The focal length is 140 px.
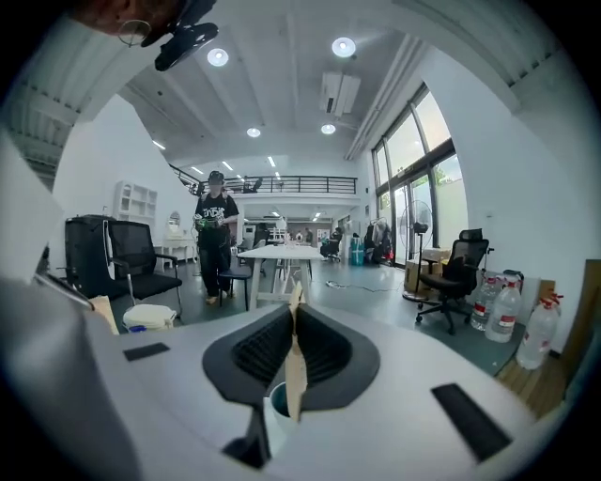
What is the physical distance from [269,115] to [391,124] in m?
4.405

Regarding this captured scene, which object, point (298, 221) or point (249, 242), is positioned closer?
point (249, 242)

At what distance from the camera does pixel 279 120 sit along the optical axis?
15.760 feet

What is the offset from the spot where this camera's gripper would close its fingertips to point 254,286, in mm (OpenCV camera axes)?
(-312, 304, 853)

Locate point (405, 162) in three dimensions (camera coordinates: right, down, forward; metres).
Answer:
(2.821, -1.984, 3.011)

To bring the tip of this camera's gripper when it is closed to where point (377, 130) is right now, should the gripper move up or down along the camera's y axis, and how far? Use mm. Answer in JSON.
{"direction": "up", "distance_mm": 3508}

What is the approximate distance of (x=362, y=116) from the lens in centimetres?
405.4

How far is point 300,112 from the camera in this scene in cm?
428.2

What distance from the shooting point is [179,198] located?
3.370 m

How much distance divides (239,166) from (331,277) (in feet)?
21.752

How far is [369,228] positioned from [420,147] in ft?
8.815

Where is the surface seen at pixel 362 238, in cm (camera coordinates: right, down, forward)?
(214.9, 6.2, 456.2)

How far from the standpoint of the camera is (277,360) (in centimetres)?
7.7

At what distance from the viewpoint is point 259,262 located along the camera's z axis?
0.974 m

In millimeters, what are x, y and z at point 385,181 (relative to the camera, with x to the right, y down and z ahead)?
(2855, -1813, 4121)

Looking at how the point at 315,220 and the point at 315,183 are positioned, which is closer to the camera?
the point at 315,183

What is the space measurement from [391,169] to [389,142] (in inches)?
38.13

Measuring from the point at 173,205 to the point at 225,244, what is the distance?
124.23 inches

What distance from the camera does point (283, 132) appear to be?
5.258 metres

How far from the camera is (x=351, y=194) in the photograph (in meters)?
5.565

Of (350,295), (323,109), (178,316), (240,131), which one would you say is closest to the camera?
(178,316)

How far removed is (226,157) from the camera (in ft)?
18.606

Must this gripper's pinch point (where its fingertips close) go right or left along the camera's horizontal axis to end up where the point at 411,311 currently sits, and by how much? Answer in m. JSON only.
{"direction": "right", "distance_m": 1.343}

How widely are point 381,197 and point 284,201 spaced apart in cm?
372.4

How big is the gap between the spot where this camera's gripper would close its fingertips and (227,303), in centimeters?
183.7

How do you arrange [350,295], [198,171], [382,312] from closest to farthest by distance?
[382,312], [350,295], [198,171]
